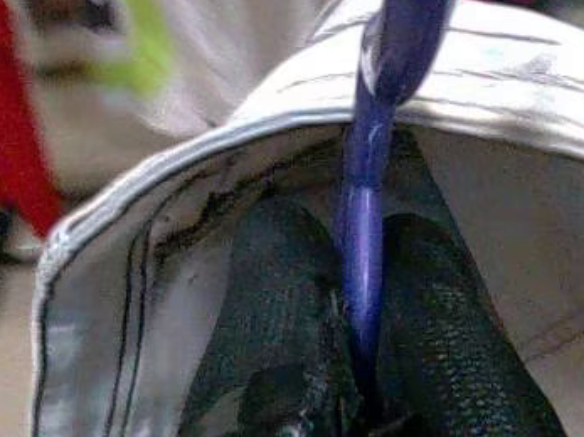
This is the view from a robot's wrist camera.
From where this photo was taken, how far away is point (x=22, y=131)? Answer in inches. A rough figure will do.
It's 31 in away.
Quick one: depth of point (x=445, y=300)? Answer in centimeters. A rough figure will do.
Depth: 7 cm.
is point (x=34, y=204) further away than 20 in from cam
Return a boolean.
true
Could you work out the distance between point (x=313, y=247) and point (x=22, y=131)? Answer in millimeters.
Estimated: 775 mm.
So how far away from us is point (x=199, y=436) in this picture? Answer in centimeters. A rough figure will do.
Approximately 6 cm.
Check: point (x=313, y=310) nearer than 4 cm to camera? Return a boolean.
false
